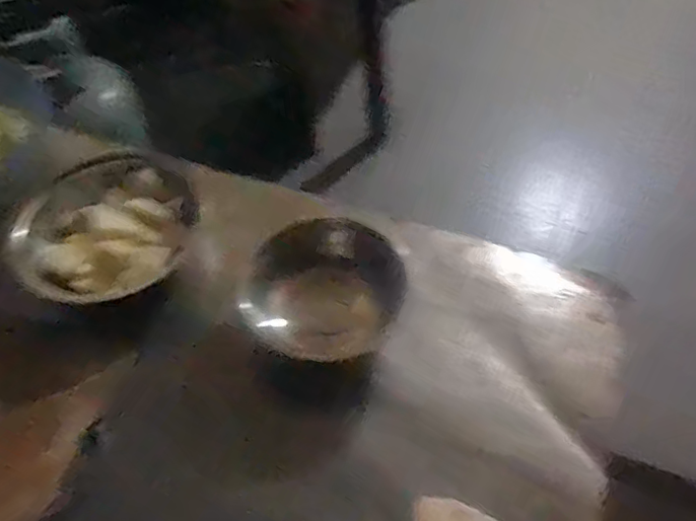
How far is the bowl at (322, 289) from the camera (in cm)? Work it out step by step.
Edges: (242, 289), (407, 289)
Real size ≈ 21.7 cm
Apparent size = 407 - 242 = 165 px
Focal length ≈ 600 px
Distance from the camera = focal length * real size / apparent size = 600 * 21.7 / 165 = 78.9 cm
